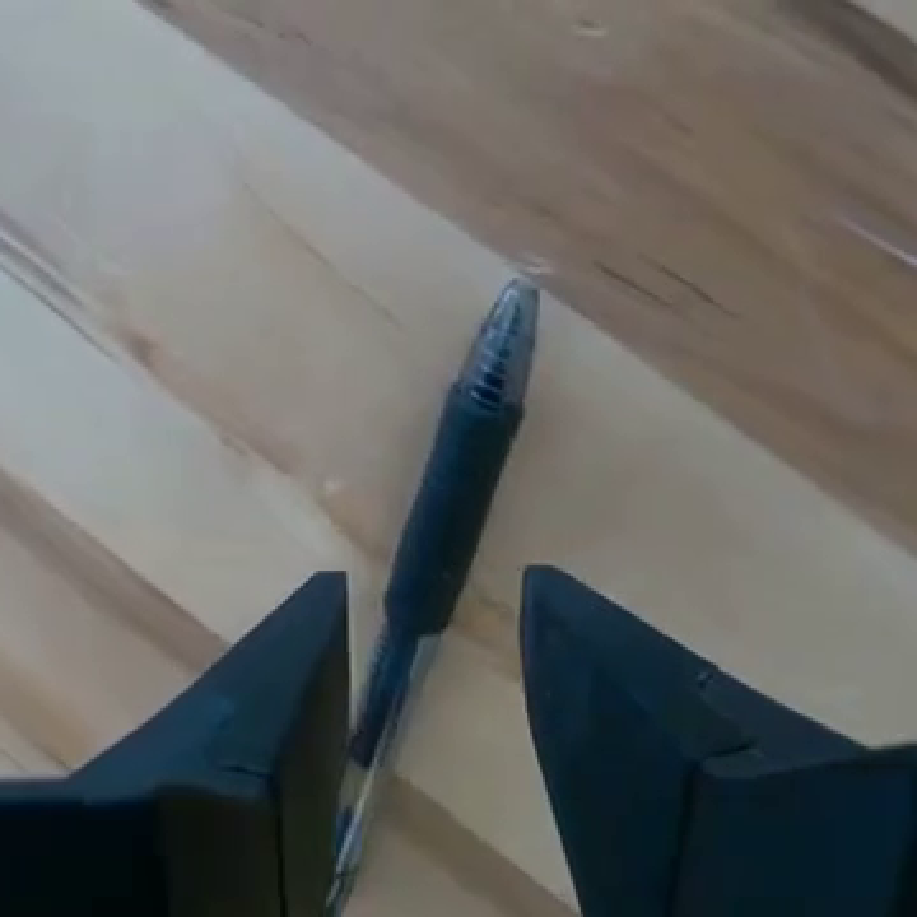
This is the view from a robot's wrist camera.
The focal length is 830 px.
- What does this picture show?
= It shows a pen with a dark grip lying on a wooden surface between two dark gripper fingers.
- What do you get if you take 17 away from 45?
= Taking 17 away from 45 leaves 28.
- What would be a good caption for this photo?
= A robot gripper hovers over a pen on a wooden surface.
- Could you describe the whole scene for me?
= A pen with a dark grip and a clear barrel lies on a wooden surface made of light and darker brown planks. Two dark gripper fingers reach in from the bottom of the view, one on each side of the pen.
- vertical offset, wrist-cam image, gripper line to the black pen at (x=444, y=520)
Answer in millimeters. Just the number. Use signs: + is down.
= -5
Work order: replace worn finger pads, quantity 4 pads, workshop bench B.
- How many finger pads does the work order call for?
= The work order calls for 4 pads.
